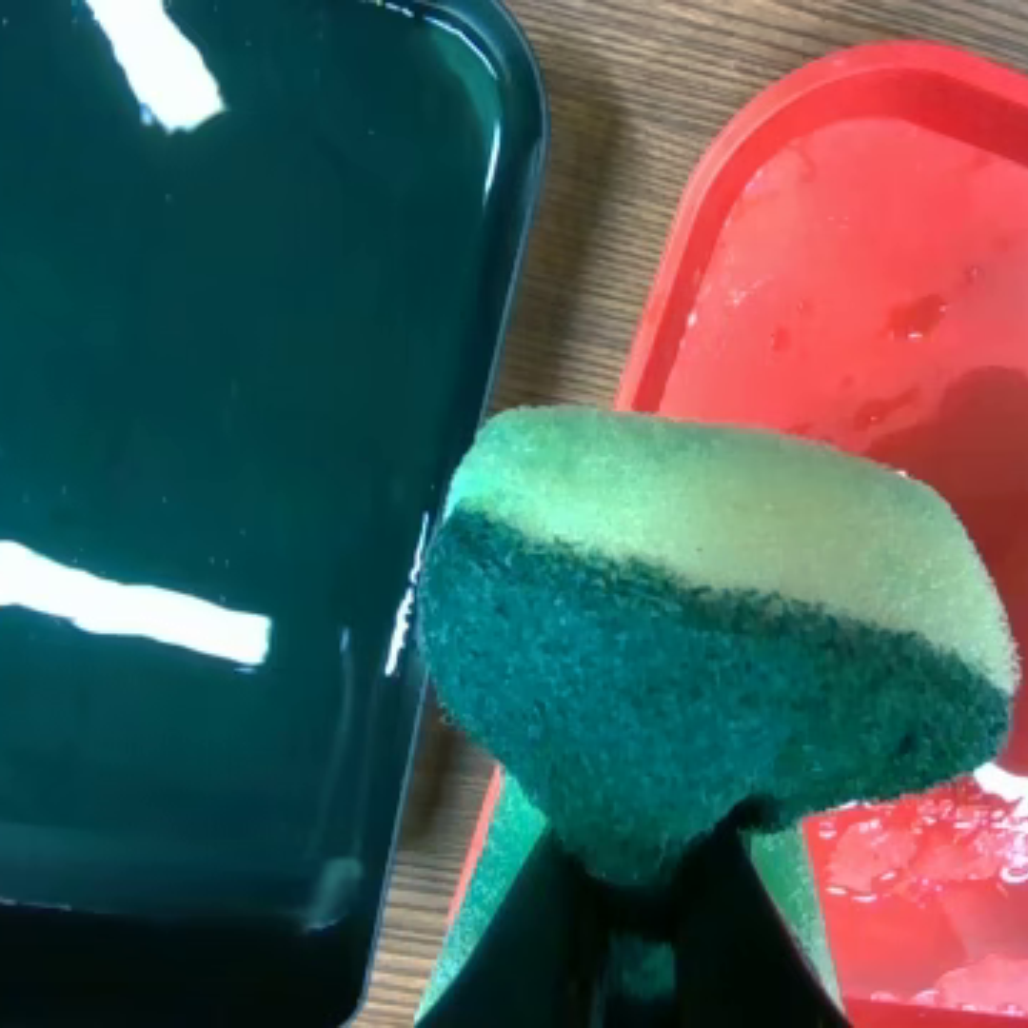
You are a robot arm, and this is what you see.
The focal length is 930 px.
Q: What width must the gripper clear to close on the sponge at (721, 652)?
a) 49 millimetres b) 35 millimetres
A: a) 49 millimetres
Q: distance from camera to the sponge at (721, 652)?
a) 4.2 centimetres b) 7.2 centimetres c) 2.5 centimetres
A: b) 7.2 centimetres
